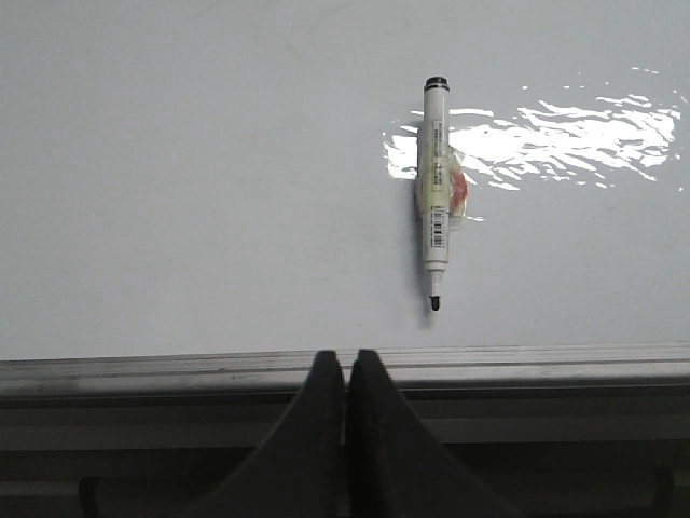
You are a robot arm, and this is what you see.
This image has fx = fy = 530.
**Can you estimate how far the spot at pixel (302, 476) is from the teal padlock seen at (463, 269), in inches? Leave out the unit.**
Not in view.

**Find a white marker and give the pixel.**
(433, 206)

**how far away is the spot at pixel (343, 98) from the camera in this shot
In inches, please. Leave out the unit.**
14

